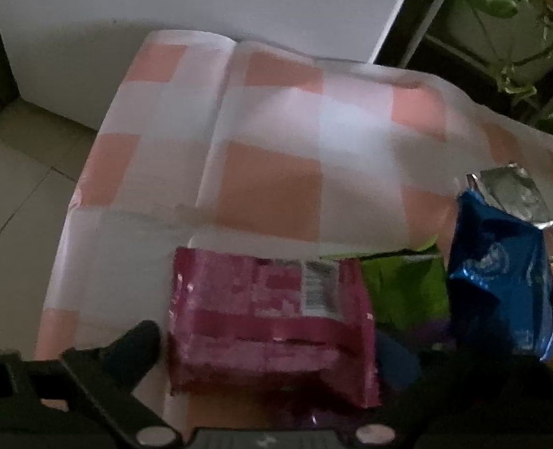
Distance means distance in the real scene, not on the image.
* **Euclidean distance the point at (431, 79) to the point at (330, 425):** 11.6in
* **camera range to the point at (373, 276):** 6.8in
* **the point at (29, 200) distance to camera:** 18.5in
